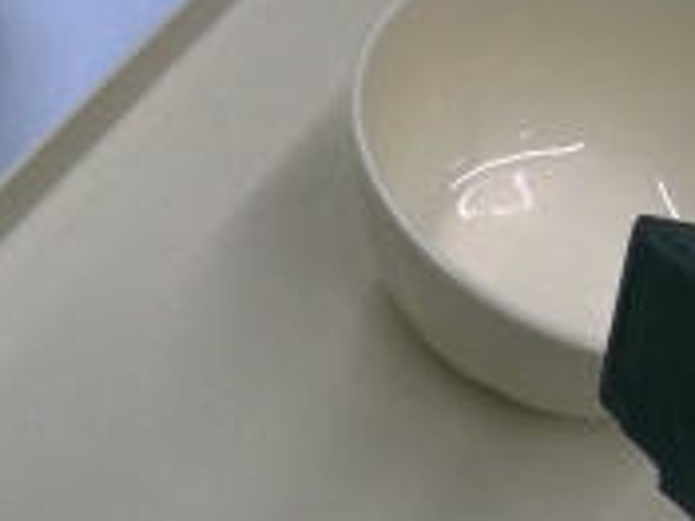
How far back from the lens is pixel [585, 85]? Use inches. About 10.1 inches.
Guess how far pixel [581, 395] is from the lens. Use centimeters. About 18.8 centimeters.
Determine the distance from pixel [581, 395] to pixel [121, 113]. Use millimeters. About 158 millimeters.
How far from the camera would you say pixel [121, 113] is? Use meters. About 0.263 meters.
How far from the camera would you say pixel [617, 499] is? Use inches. About 8.4 inches.
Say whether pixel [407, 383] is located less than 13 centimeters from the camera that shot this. No.
